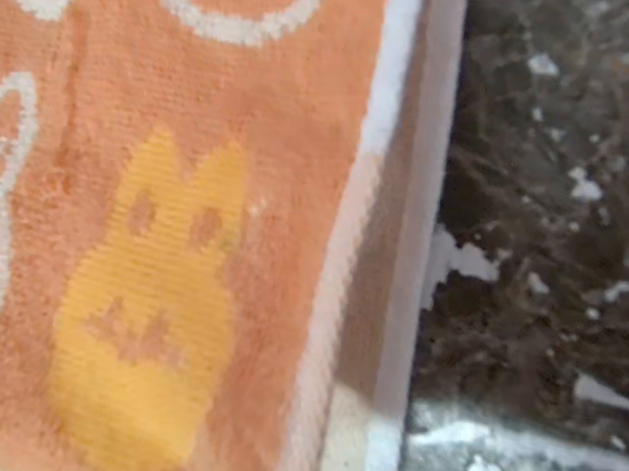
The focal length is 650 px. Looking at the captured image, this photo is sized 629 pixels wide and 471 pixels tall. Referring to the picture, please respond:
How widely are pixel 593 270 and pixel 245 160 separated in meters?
0.066

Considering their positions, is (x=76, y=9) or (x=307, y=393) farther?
(x=76, y=9)

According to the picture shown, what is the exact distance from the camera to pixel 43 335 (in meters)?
0.131

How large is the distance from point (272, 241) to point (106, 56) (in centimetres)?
5.2

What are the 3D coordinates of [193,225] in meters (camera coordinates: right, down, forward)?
(-0.024, -0.002, 0.127)

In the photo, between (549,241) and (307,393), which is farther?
(549,241)

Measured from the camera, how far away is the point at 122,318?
127 millimetres

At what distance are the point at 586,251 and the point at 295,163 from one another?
5.4 centimetres

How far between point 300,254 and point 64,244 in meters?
0.054

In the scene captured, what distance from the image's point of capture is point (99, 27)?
134mm

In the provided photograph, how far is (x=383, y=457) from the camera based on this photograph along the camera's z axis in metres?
0.139

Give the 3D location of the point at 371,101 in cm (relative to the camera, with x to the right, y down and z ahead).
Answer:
(1.0, -2.2, 11.5)

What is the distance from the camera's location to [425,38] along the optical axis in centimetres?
11.7

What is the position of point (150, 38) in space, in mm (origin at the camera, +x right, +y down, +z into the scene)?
(-34, -38, 129)

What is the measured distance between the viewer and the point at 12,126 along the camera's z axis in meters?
0.142

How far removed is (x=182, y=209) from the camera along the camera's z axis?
0.128 metres

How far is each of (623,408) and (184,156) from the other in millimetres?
92

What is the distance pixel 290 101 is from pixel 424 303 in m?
0.046

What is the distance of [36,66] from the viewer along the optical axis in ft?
0.459

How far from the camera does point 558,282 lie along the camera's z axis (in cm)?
12.0
